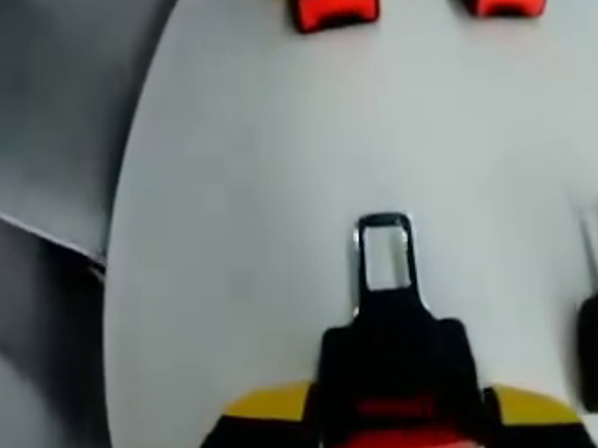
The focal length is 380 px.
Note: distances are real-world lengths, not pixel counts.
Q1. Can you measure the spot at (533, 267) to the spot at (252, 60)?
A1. approximately 0.181 metres

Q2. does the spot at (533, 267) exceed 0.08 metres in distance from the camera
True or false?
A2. true

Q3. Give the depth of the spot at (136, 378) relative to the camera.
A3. approximately 0.146 metres

